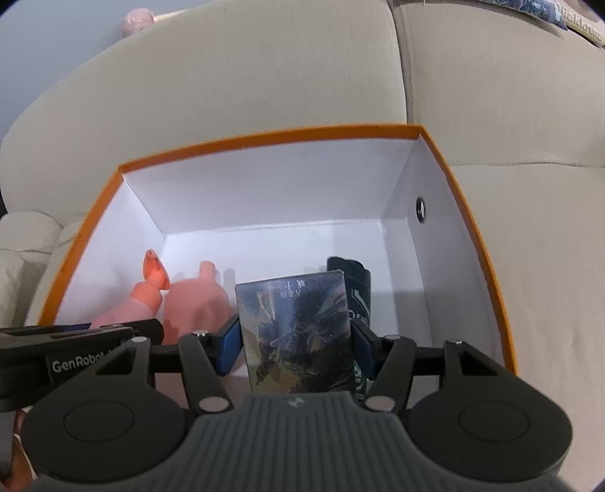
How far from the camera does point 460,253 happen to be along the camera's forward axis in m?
0.154

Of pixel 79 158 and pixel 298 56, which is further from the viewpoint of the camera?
pixel 79 158

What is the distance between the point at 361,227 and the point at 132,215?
0.243 metres

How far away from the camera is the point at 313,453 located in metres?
0.042

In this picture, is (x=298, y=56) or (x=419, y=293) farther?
(x=298, y=56)

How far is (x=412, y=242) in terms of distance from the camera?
26.6cm

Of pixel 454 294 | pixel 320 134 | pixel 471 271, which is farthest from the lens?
pixel 320 134

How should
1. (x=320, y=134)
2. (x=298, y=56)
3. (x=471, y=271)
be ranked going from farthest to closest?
(x=298, y=56) > (x=320, y=134) > (x=471, y=271)

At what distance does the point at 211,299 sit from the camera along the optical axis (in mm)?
210

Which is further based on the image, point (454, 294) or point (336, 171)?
point (336, 171)

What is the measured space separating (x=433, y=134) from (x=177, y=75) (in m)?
0.378

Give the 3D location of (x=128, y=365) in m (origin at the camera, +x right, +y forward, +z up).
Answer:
(-0.055, 0.074, -0.035)

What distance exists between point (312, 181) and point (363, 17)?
0.860 ft

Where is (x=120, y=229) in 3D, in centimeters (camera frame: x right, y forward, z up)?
(-17.9, 24.3, 2.7)

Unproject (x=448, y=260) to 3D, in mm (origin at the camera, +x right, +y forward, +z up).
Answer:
(103, 176, -3)

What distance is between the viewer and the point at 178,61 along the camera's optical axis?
306 mm

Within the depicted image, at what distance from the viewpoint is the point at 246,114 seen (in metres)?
0.350

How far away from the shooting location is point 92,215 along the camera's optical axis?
20.3cm

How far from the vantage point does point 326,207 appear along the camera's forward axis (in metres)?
0.279

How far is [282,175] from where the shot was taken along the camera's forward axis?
0.804 ft

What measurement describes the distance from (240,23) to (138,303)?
36.3cm

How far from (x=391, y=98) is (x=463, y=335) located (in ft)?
1.057

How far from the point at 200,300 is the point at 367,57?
352 millimetres
